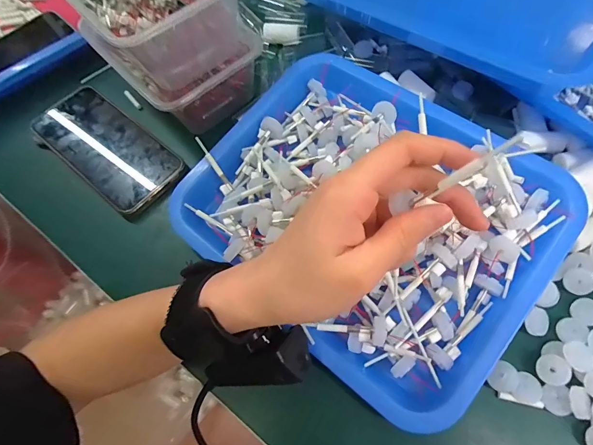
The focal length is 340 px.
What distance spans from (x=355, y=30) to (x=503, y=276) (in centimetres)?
32.0

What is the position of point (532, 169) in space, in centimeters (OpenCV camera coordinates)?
(18.3, -4.1, 24.9)

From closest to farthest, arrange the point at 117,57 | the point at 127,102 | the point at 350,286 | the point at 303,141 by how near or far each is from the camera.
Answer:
the point at 350,286, the point at 303,141, the point at 117,57, the point at 127,102

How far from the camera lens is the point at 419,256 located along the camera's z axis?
10.28 inches

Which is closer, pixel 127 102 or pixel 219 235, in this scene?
pixel 219 235

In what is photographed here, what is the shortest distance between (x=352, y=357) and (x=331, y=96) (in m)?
0.25

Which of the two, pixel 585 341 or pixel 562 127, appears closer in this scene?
pixel 585 341

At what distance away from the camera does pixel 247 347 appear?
215 mm

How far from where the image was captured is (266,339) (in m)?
0.22

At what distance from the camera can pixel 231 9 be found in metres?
0.33

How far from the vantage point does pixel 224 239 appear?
0.968ft

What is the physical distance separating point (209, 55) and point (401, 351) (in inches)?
12.19

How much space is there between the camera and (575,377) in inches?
8.97

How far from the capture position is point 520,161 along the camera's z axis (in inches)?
9.94

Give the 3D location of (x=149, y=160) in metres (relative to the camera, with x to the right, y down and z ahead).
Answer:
(-0.144, -0.061, 0.356)

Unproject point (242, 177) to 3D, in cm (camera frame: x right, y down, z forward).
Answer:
(-4.9, -4.2, 32.6)

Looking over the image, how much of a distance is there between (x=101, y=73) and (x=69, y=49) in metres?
0.05

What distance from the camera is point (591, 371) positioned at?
0.22 metres

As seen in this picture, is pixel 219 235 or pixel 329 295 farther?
pixel 219 235

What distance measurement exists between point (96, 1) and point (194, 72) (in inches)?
3.31

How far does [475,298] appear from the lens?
246 mm

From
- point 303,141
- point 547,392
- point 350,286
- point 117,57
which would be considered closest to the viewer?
point 350,286
